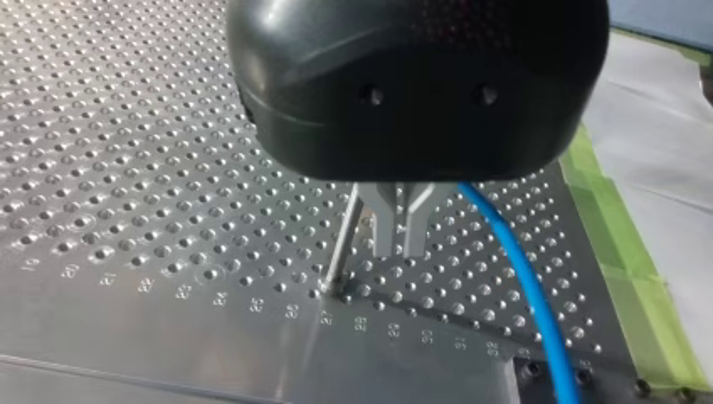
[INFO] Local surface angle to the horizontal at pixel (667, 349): 1°
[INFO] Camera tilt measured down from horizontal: 41°
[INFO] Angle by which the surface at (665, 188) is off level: 3°
